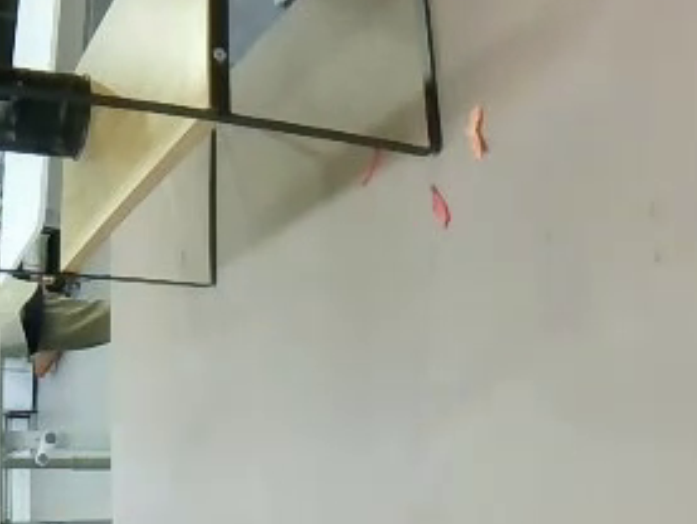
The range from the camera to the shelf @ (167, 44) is 60cm.
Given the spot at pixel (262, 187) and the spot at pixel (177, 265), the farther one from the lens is the spot at pixel (177, 265).
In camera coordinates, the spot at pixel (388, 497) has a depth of 61cm.
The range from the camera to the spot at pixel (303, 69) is 79cm.
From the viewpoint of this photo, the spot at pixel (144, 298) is 113cm away.
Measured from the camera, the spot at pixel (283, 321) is 78cm away.
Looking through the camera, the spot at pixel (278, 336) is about 78cm away.
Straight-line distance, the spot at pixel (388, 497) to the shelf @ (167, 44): 35cm.
